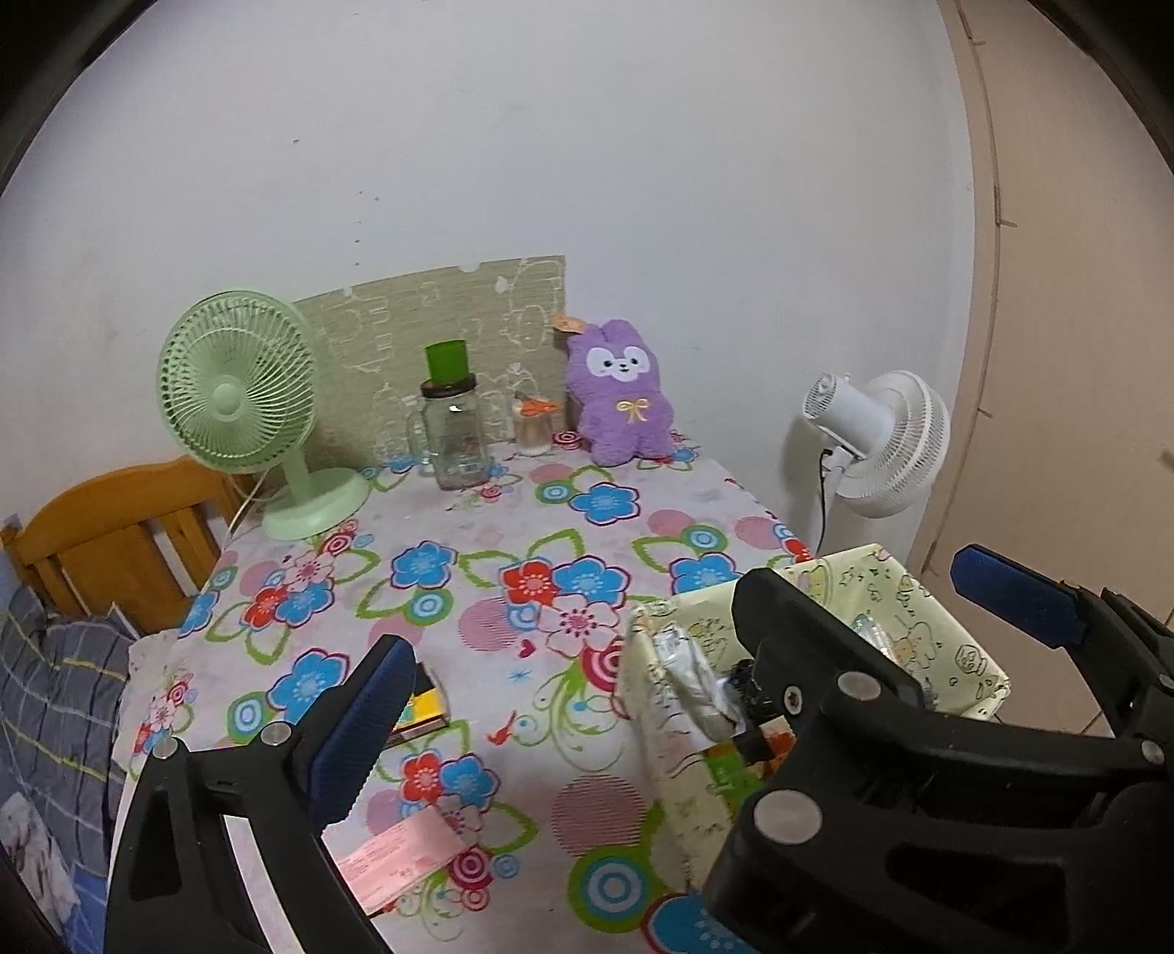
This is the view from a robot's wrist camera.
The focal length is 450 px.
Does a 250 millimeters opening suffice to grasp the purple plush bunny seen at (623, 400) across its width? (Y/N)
Y
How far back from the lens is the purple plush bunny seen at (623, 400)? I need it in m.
0.595 meters
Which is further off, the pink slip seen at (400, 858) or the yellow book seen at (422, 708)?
the yellow book
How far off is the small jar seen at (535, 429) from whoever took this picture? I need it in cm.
63.5 centimeters
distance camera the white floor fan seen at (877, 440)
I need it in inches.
26.7 inches
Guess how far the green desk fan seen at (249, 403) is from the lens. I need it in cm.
36.4 centimeters
